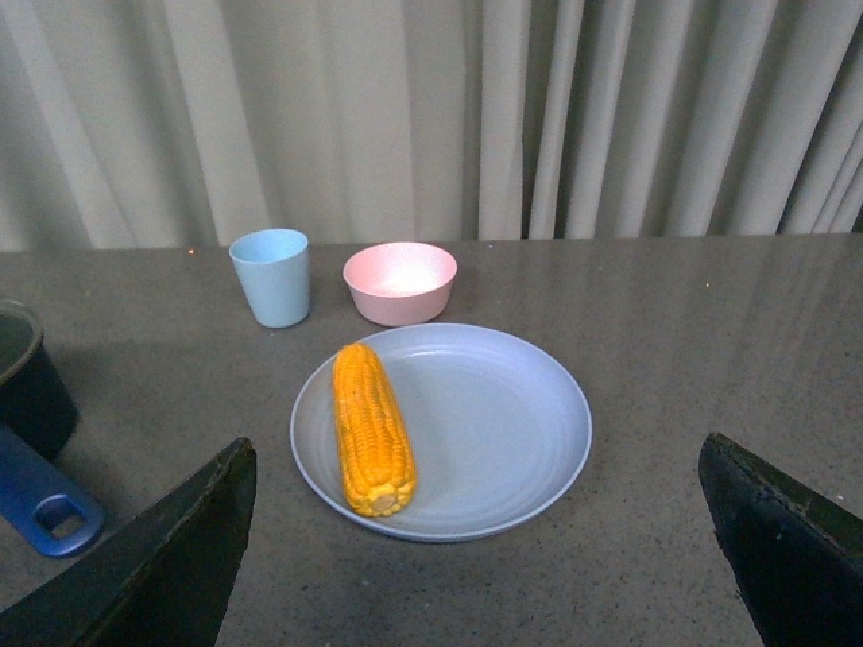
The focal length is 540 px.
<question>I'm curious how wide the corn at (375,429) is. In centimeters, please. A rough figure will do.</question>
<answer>5 cm.</answer>
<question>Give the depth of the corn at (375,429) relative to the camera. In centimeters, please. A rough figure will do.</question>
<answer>36 cm.</answer>
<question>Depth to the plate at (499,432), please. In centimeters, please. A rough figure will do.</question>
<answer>41 cm.</answer>
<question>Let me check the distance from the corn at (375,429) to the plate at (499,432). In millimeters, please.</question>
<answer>105 mm.</answer>
